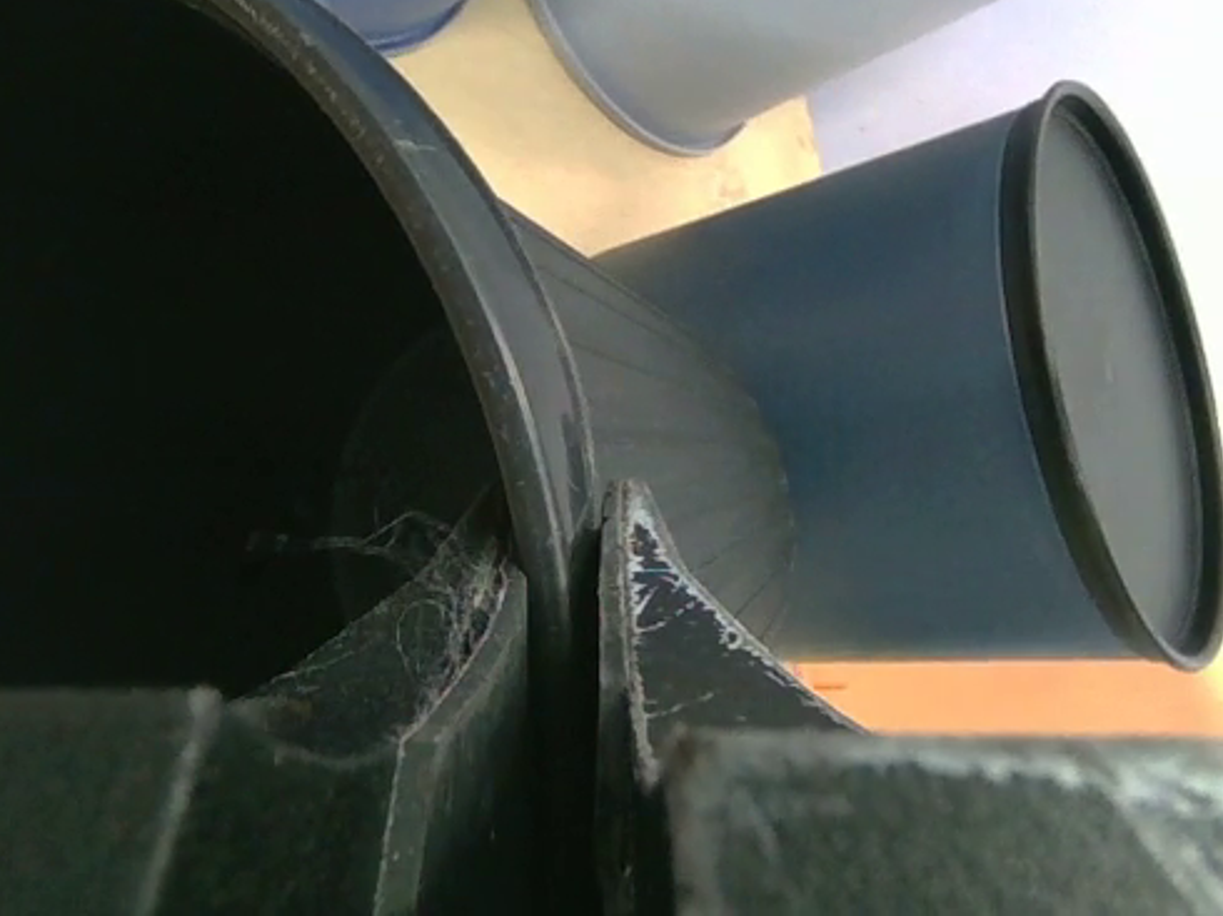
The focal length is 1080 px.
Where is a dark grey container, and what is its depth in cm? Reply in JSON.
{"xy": [942, 310], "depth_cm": 42.3}
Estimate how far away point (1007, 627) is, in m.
0.42
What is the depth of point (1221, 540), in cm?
45.9
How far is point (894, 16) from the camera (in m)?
0.56
